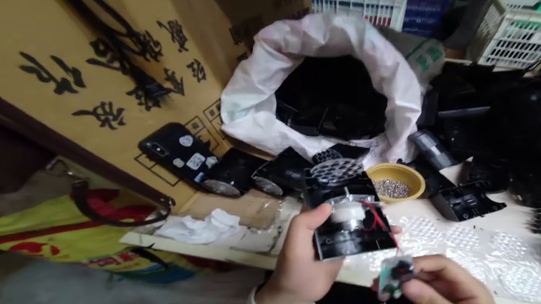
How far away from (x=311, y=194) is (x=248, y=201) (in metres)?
0.23

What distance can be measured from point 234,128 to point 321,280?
1.204 feet

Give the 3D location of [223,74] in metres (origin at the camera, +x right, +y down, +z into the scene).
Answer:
(-0.070, -0.173, 0.482)

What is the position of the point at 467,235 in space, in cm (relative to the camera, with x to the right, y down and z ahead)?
(31.3, 17.6, 26.9)

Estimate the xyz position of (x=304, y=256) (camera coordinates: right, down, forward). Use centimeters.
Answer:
(2.4, 10.5, 15.7)

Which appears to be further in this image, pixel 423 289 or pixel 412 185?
pixel 412 185

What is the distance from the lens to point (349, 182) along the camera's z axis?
225 millimetres

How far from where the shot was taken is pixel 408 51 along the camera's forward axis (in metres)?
0.50

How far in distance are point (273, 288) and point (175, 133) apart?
1.002ft

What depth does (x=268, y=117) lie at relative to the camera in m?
0.45

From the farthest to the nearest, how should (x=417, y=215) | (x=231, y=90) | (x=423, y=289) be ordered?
(x=231, y=90) → (x=417, y=215) → (x=423, y=289)

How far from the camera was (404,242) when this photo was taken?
28.7 centimetres

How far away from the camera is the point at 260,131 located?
1.470ft

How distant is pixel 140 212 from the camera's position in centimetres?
54.7

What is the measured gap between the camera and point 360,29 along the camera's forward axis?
1.080 feet

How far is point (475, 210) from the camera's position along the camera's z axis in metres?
0.29

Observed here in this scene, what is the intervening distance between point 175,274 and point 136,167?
30.69 inches

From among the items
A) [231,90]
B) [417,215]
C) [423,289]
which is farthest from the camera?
[231,90]

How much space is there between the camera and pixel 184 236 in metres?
0.36

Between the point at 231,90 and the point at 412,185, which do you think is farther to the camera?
the point at 231,90

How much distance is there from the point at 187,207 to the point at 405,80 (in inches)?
17.31

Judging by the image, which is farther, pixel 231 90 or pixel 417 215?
pixel 231 90

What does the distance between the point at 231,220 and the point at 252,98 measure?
27.7 cm
